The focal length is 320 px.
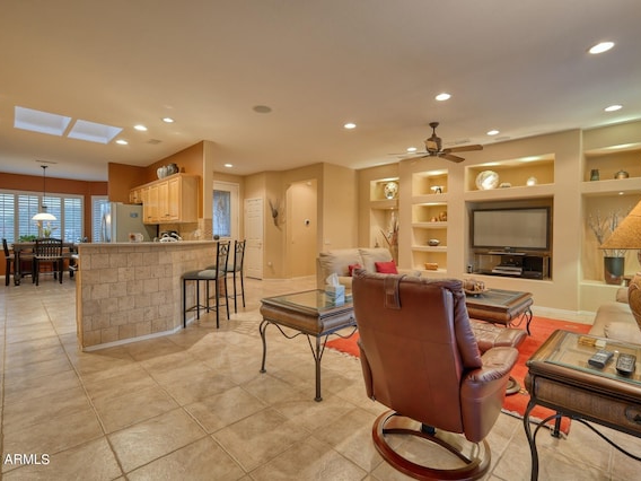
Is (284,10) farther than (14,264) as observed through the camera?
No

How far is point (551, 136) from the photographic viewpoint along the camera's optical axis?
4.79 metres

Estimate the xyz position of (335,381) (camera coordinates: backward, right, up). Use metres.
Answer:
(-2.61, 0.13, -1.14)

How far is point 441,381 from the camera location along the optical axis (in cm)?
143

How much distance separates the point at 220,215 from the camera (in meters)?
8.37

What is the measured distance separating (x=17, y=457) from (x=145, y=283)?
6.82 feet

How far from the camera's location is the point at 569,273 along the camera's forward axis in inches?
183

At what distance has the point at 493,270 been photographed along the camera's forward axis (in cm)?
548

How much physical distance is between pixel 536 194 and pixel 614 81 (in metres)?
2.06

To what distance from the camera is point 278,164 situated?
7.20m

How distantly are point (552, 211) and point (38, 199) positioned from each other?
11969mm

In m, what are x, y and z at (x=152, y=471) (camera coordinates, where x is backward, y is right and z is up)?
(-1.65, -0.84, -1.16)

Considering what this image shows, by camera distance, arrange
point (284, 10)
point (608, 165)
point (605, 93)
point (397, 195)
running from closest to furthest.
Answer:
point (284, 10), point (605, 93), point (608, 165), point (397, 195)

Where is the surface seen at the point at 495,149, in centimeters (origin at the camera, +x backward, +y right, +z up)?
(-530, 294, 152)

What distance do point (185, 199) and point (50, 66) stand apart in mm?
2570

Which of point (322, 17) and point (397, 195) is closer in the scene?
point (322, 17)

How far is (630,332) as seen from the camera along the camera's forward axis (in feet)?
7.51

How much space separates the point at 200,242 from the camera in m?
4.22

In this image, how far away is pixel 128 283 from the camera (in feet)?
11.7

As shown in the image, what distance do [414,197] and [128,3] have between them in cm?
529

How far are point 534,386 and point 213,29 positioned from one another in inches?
117

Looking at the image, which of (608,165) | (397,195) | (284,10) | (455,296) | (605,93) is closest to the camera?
(455,296)
